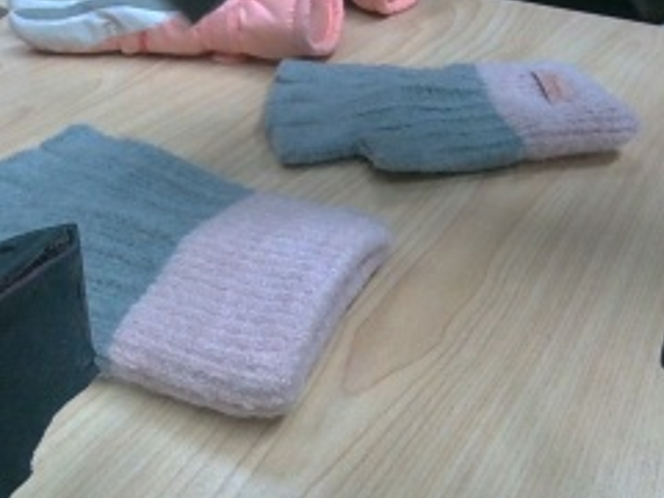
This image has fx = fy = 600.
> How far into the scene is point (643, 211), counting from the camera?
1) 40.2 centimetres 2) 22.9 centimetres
2
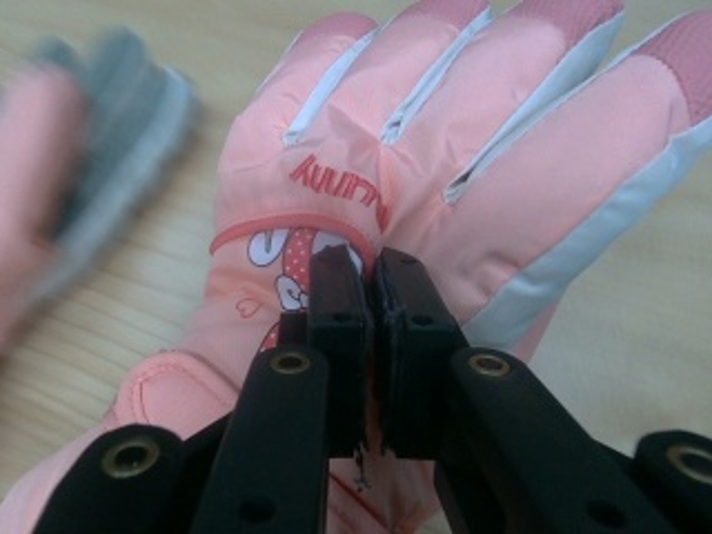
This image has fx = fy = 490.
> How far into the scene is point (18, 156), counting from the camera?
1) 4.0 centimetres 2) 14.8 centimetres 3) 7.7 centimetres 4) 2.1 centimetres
2
